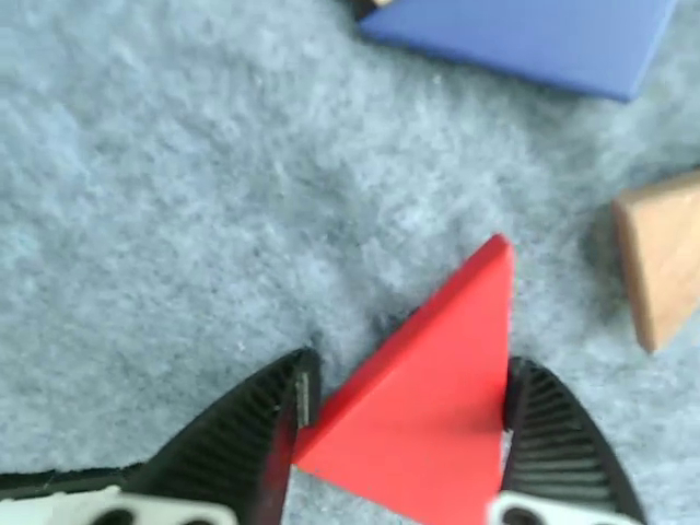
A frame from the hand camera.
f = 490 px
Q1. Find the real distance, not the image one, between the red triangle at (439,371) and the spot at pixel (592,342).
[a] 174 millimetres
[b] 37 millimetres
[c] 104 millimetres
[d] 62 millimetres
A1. b

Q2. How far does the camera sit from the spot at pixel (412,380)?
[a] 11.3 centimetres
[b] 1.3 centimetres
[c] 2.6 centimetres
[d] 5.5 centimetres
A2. a

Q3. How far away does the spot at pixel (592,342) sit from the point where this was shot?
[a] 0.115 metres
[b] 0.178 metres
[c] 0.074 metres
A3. a

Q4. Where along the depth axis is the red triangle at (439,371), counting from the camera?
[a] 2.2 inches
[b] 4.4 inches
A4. b

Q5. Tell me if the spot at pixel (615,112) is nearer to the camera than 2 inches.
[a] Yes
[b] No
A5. b

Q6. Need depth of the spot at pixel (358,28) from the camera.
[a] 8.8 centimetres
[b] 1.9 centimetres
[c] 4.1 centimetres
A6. a

